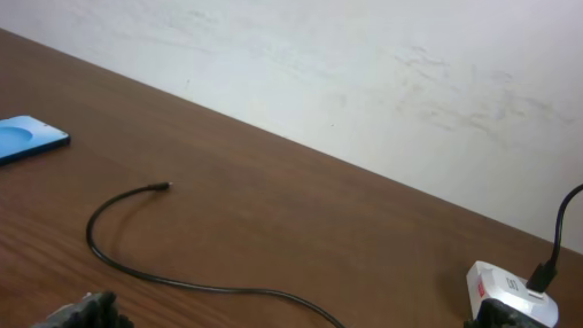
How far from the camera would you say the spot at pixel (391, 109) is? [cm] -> about 58.8 cm
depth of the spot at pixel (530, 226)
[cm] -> about 59.1 cm
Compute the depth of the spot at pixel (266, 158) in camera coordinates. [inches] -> about 22.3 in
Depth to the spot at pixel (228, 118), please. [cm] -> about 66.4 cm
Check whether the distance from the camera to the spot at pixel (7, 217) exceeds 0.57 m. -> nope
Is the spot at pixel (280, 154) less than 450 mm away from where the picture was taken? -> nope
